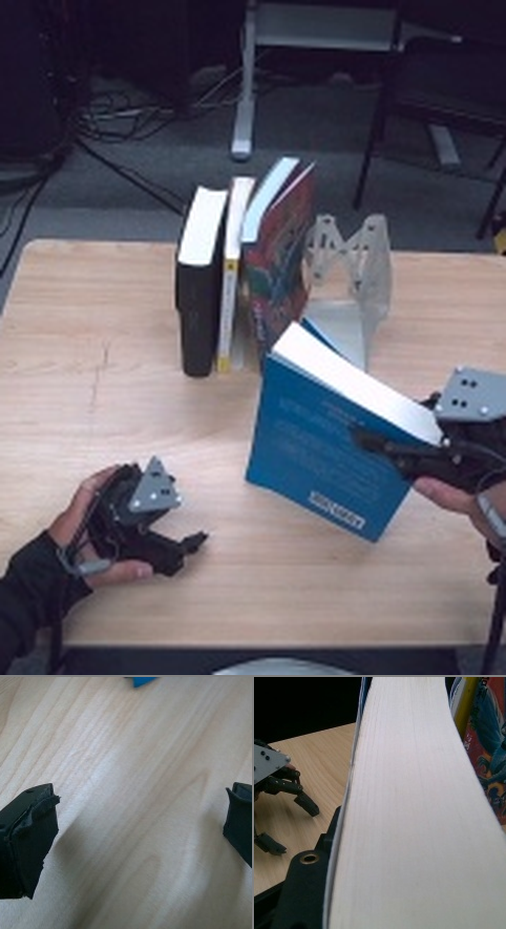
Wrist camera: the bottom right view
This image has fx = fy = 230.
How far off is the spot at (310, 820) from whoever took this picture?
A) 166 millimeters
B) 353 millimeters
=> B) 353 millimeters
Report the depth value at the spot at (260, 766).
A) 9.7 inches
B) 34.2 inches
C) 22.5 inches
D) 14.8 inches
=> A) 9.7 inches
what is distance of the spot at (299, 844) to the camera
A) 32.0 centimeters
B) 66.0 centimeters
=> A) 32.0 centimeters
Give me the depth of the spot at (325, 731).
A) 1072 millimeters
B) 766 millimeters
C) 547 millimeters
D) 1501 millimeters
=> C) 547 millimeters
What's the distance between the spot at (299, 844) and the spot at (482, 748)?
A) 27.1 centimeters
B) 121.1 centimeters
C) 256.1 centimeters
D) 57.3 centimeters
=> A) 27.1 centimeters
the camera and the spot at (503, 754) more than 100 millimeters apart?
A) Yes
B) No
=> A) Yes
